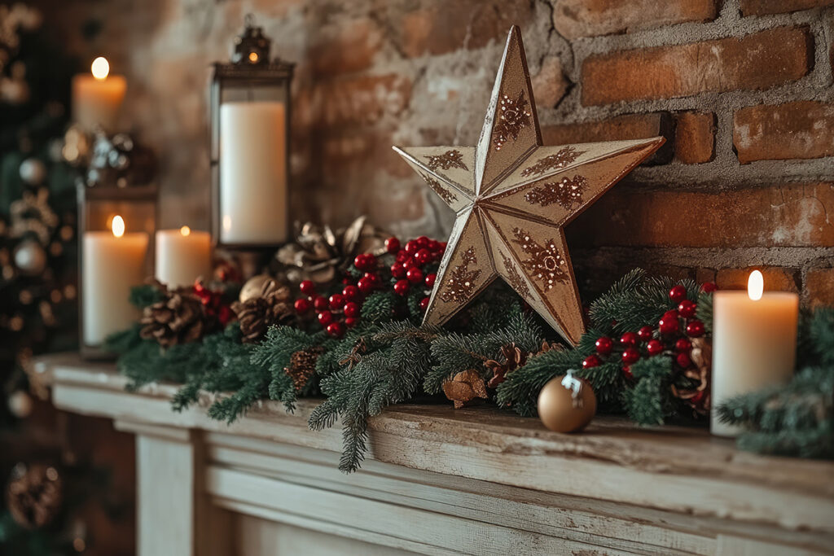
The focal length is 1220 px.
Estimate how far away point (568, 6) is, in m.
1.28
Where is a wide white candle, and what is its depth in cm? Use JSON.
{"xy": [751, 343], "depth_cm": 100.0}
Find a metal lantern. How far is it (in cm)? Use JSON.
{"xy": [250, 146], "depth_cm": 146.5}
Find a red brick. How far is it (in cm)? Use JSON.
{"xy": [699, 67], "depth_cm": 119.1}
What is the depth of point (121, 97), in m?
1.74
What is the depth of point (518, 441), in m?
1.05
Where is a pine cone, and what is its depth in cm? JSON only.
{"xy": [175, 320], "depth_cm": 134.8}
